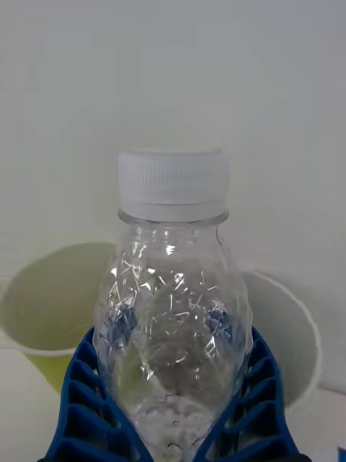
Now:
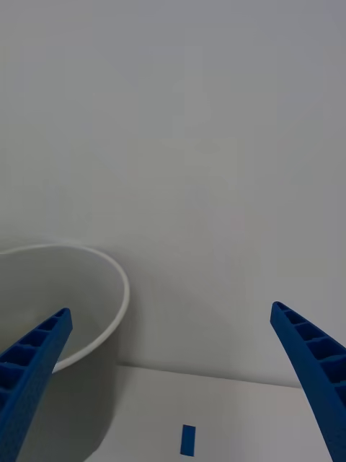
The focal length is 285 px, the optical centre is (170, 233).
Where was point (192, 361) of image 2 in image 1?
[334, 374]
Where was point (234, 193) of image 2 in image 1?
out of view
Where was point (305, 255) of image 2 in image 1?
out of view
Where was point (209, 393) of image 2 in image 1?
out of view
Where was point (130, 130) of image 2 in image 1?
[336, 168]
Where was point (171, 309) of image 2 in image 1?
[326, 329]
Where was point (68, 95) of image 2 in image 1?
[270, 132]
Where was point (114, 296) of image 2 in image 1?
[285, 321]
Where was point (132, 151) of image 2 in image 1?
[331, 188]
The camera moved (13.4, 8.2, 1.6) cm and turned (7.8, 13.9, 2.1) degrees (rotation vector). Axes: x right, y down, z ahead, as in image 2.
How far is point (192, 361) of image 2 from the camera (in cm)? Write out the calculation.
In image 1: (334, 374)
Lens distortion: too large to triangulate
Depth ≈ 47.9 cm
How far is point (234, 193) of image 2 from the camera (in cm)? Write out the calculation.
In image 1: out of view, so can't triangulate
Depth ≈ 32.7 cm
